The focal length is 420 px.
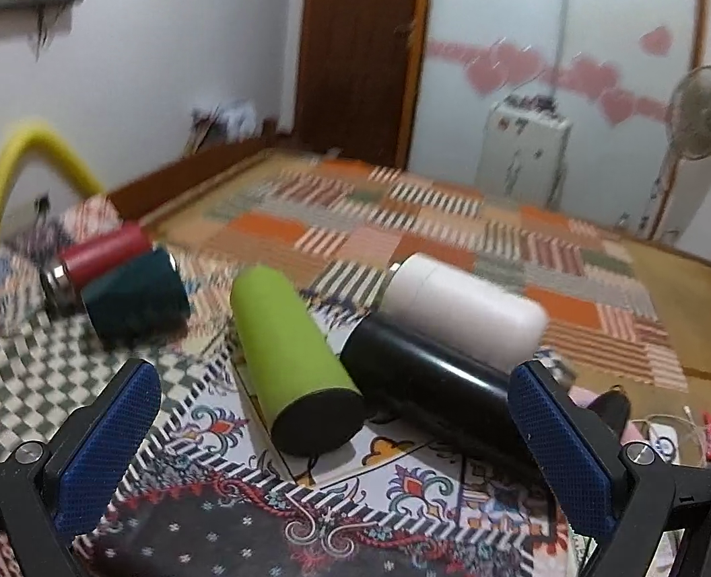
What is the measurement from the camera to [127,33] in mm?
1250

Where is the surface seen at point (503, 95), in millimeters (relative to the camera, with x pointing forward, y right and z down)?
(1884, 781, -976)

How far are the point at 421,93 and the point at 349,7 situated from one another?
1.007 meters

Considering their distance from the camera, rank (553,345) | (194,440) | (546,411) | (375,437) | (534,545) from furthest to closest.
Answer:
(553,345) → (375,437) → (194,440) → (534,545) → (546,411)

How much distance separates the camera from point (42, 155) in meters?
1.069

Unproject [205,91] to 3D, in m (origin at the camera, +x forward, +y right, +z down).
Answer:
(1.924, -0.789, -1.037)

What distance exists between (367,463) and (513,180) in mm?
1718

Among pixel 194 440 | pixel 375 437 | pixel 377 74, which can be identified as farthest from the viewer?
pixel 377 74

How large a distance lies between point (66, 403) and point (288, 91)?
2978 mm

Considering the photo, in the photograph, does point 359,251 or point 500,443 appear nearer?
point 500,443

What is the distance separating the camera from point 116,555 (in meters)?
0.178

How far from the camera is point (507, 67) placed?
180.6 cm

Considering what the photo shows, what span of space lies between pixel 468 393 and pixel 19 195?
1.478m

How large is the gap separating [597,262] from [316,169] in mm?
954

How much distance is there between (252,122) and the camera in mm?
2010

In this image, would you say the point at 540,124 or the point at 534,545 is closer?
the point at 534,545

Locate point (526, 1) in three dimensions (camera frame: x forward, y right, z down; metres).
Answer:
(1.588, 0.886, -1.401)

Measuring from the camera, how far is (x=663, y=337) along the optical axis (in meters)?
0.758

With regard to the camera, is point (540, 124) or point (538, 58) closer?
point (540, 124)

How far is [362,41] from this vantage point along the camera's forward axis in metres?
2.458

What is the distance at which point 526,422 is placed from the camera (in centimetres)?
10.3

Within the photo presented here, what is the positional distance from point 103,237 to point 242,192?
799 mm

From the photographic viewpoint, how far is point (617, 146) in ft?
5.896
